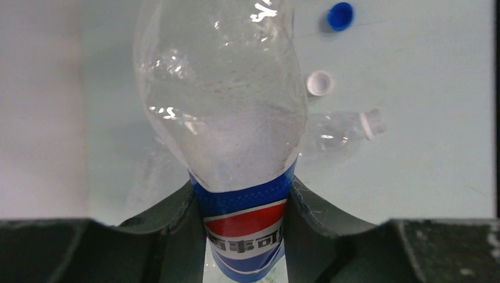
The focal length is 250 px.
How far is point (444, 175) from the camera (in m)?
0.271
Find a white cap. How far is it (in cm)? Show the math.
Pixel: (320, 79)
Endpoints: (306, 83), (333, 83)
Size in pixels = 333 - 306 = 27 px
Physical size ~ 3.4 cm
Depth = focal length * physical size / size in pixels = 250 * 3.4 / 27 = 31.5 cm
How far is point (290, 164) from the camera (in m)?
0.094
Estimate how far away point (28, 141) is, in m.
0.503
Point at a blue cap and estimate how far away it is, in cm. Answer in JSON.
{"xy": [341, 15], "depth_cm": 30.8}
